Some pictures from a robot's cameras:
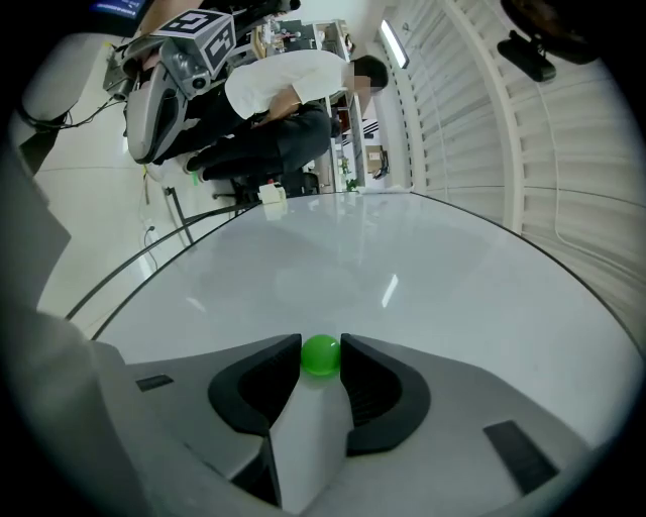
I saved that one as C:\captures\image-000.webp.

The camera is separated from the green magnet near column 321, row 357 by 9.6 centimetres.
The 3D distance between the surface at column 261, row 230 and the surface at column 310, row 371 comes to 41.5 centimetres.
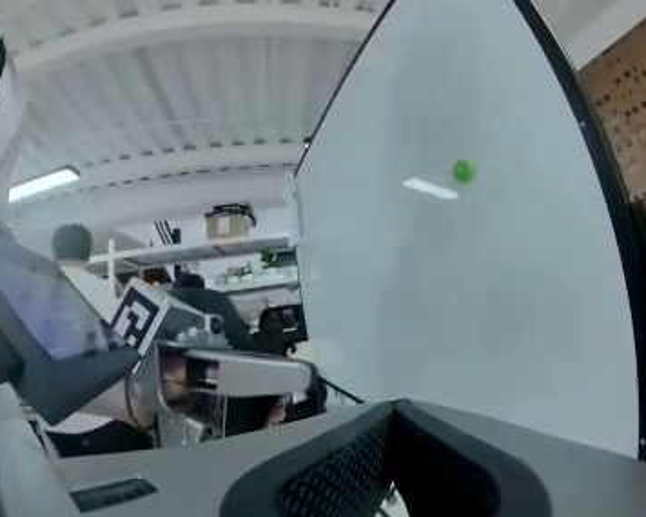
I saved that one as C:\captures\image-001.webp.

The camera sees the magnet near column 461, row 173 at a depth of 35.0 centimetres.
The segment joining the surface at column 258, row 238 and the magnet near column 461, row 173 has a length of 267.7 centimetres.
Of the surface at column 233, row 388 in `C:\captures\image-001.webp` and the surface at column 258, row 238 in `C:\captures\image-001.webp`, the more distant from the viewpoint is the surface at column 258, row 238 in `C:\captures\image-001.webp`.
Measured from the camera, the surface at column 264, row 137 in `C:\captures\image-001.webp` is 302.0 centimetres away.
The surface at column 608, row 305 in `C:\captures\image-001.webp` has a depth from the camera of 16.9 centimetres.
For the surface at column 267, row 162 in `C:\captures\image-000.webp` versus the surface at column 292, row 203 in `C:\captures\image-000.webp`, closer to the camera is the surface at column 292, row 203 in `C:\captures\image-000.webp`.
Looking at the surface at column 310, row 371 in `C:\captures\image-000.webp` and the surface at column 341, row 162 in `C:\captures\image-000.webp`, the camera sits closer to the surface at column 310, row 371 in `C:\captures\image-000.webp`.
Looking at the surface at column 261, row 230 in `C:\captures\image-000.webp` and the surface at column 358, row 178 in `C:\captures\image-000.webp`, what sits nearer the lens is the surface at column 261, row 230 in `C:\captures\image-000.webp`.
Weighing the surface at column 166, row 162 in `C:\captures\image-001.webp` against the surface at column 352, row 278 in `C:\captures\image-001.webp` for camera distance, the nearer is the surface at column 352, row 278 in `C:\captures\image-001.webp`.
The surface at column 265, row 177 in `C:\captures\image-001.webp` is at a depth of 352.6 centimetres.
